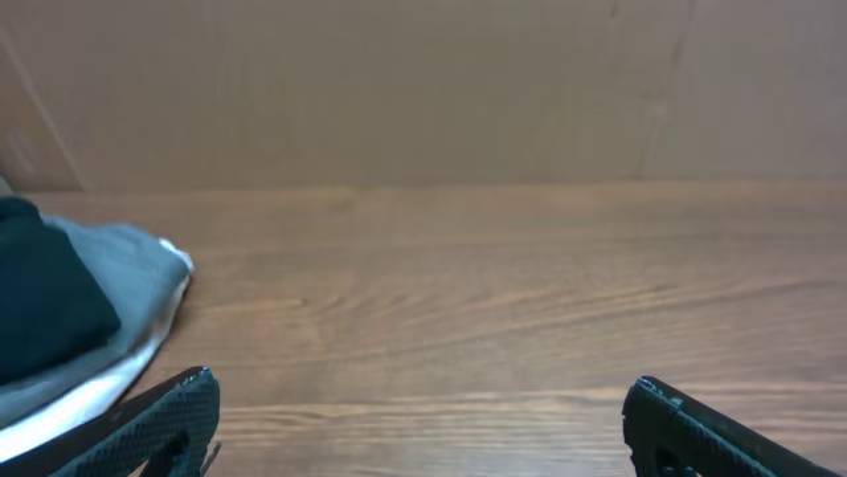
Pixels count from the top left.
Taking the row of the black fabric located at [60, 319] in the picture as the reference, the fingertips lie below it.
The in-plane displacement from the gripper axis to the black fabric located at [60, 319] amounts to 232 mm to the left and 93 mm down.
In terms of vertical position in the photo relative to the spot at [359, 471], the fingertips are further up.
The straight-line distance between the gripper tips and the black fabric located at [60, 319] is 290 mm.
